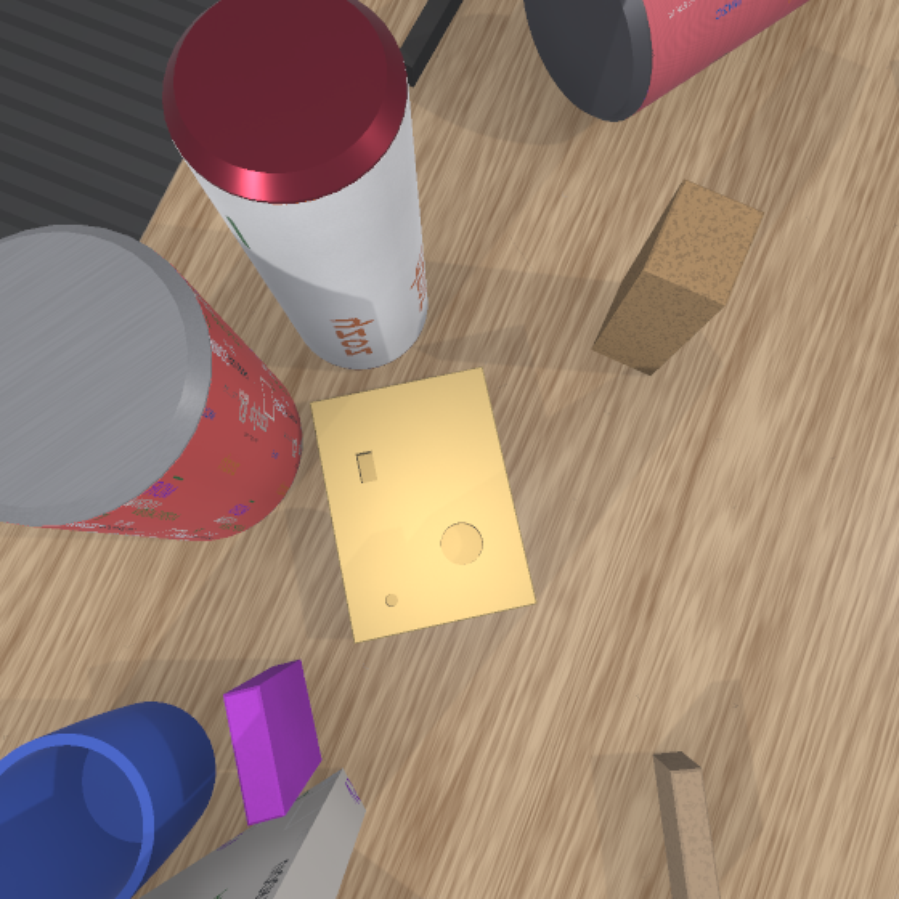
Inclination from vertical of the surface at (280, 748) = 1 degree
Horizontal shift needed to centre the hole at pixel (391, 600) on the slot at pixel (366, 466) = 5 cm
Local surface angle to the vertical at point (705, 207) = 90 degrees
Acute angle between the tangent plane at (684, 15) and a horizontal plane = 54 degrees
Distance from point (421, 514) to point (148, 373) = 11 cm
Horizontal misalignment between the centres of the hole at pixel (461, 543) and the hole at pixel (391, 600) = 3 cm
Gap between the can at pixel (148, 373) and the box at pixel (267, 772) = 5 cm
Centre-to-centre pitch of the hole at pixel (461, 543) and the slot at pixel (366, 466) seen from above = 4 cm
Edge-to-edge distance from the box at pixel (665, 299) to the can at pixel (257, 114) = 7 cm
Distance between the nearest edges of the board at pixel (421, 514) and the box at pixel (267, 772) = 2 cm
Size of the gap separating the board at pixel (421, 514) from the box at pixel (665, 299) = 5 cm
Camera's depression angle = 80 degrees
